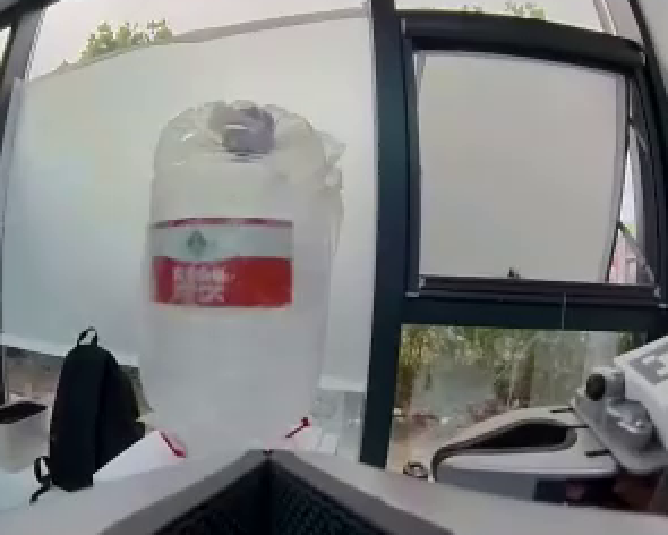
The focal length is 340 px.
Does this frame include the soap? nope
I want to know how far the spot at pixel column 191, row 26 is from the camera. No need to be exact. Tell me briefly. Roughly 44 inches from the viewpoint.
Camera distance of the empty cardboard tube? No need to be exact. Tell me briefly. I can't spot any empty cardboard tube.
Estimate the distance that separates the spot at pixel column 139, row 141 and the spot at pixel column 71, row 155. No need to be exact. Tell me briefly. It comes to 14 inches.
Are the camera and the black backpack more than 20 inches apart? yep
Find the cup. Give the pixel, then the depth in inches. No cup in view, so I can't say.
How far away does the bottle sit from the point where this was shot? No need to be exact. Tell me briefly. About 14 inches.
